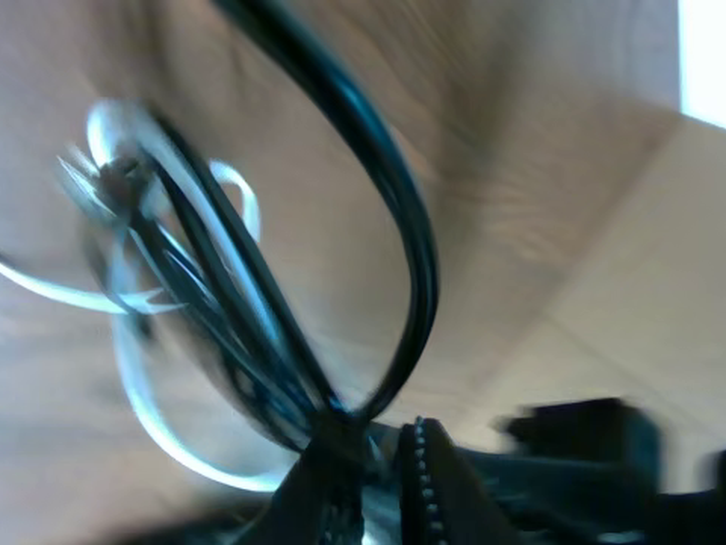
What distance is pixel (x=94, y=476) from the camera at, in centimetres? 36.6 centimetres
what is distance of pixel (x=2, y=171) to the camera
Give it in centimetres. 22.0 centimetres
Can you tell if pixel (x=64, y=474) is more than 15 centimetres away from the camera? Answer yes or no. Yes
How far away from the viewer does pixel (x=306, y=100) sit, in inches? 11.9 inches
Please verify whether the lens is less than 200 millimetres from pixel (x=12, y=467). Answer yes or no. No
